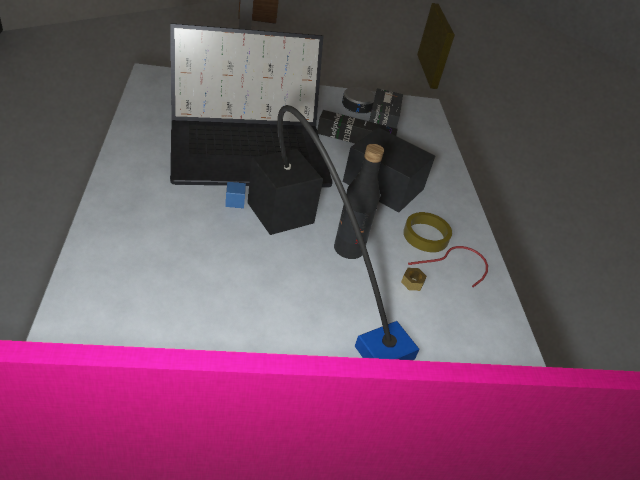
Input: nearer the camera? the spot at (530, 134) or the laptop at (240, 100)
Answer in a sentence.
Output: In the depth comparison of the spot at (530, 134) and the laptop at (240, 100), the closer one is the laptop at (240, 100).
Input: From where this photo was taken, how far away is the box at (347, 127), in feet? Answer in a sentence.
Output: The box at (347, 127) sits 4.5 feet from the camera.
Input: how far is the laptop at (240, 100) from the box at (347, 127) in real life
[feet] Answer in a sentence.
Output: The box at (347, 127) and the laptop at (240, 100) sit about 0.8 feet from each other.
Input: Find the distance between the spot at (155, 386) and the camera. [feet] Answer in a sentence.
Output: From the look of it, the spot at (155, 386) is 1.6 feet from the camera.
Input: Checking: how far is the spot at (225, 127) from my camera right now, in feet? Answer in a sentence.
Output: The spot at (225, 127) lies at roughly 4.4 feet from the camera.
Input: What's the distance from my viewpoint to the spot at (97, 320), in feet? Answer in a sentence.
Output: From where the picture was taken, the spot at (97, 320) is about 3.0 feet away.
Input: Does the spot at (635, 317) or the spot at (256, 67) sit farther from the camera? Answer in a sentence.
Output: Comparing the spot at (256, 67) and the spot at (635, 317), the more distant object is the spot at (635, 317).
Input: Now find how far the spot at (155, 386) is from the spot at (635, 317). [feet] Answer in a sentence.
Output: distance from the spot at (635, 317) to the spot at (155, 386) is roughly 6.8 feet
